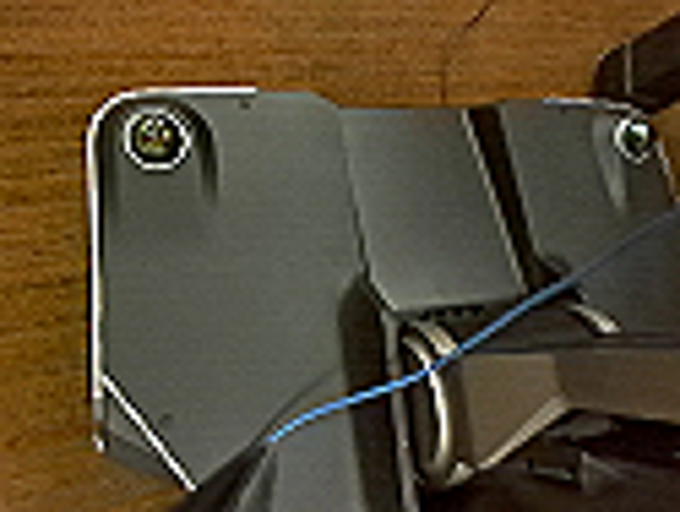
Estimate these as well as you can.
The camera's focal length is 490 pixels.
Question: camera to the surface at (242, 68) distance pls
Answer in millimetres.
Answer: 758

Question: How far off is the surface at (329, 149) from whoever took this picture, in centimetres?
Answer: 46.3

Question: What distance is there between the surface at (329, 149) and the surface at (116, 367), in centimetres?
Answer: 25.8

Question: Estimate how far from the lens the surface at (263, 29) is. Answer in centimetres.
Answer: 78.8

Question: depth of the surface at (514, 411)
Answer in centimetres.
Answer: 30.3

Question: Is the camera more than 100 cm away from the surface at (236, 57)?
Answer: No.

